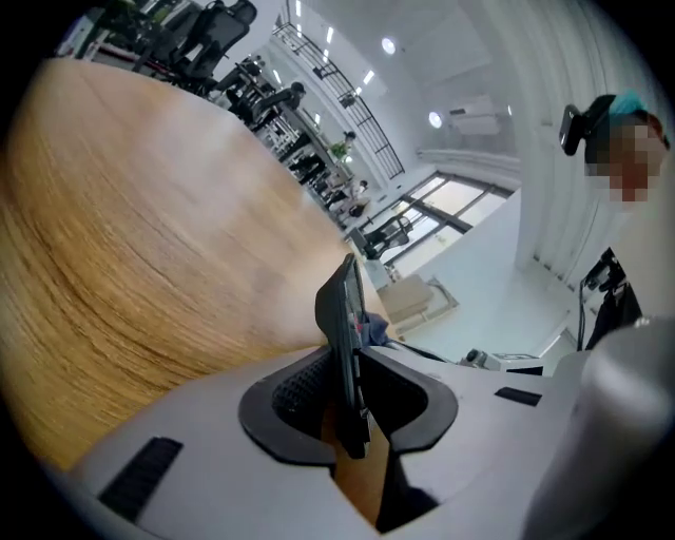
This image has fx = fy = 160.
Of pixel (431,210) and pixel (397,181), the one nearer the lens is pixel (431,210).
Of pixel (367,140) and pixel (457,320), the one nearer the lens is pixel (457,320).
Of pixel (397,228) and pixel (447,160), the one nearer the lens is pixel (397,228).
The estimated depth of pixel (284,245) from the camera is 0.25 m.
